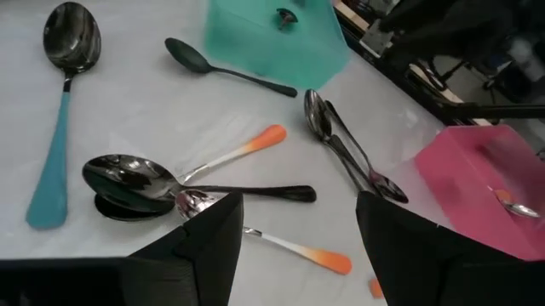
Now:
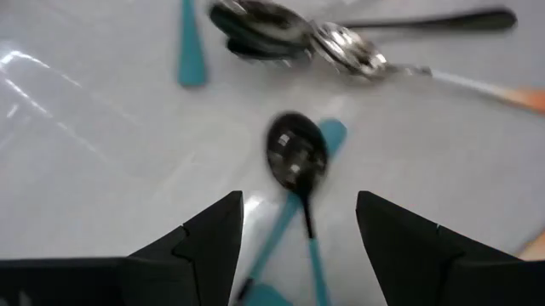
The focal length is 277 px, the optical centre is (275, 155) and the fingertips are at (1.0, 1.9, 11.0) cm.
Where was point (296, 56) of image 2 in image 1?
[160, 213]
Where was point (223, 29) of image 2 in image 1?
[93, 186]
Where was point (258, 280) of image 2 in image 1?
out of view
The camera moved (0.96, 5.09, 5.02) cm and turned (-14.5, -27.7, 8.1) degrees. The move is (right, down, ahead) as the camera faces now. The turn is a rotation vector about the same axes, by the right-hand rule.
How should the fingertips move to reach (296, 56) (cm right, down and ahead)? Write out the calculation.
In image 1: (160, 213)
Lens distortion: small
With the camera's turn undone = (160, 213) rotated by (14.5, 27.7, -8.1) degrees = (305, 145)
Parallax in y = 145 - 56 = 89 px
Pixels from centre = 145 - 155 = -10 px
Depth = (focal length · move down - pixels from centre · move ahead) / parallax = (277 · 5.09 - (-10) · 5.02) / 89 = (1409.93 - (-50.2)) / 89 = 1460.13 / 89 = 16.4 cm
Right of the camera = (x - centre x) · depth / focal length = (296 - 275) · 16.4 / 277 = 1.2 cm
Down from the camera = (y - centre y) · depth / focal length = (56 - 155) · 16.4 / 277 = -5.9 cm
From the fingertips = (right, down, depth) - fingertips = (1.2, -5.9, 16.4) - (1.0, 1.9, 11.0) = (0.2, -7.8, 5.4) cm
Is that point where the fingertips would close? no
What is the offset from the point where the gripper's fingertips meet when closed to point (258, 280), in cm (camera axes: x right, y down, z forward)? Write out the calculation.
In image 1: out of view, so can't triangulate
Depth by eye ≈ 12.7 cm
Right of the camera = (x - centre x) · depth / focal length = (258 - 275) · 12.7 / 277 = -0.8 cm
Down from the camera = (y - centre y) · depth / focal length = (280 - 155) · 12.7 / 277 = 5.7 cm
From the fingertips = (right, down, depth) - fingertips = (-0.8, 5.7, 12.7) - (1.0, 1.9, 11.0) = (-1.8, 3.8, 1.7) cm
Is that point where the fingertips would close? no
